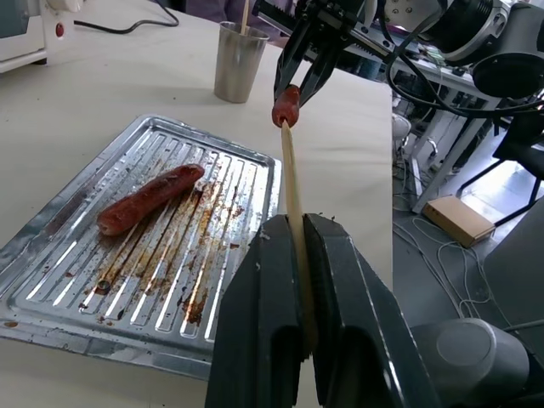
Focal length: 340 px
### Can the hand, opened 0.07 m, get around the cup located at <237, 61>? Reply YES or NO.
YES

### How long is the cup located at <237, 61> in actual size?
roughly 0.107 m

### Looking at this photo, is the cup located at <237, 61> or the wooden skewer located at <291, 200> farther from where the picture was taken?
the cup

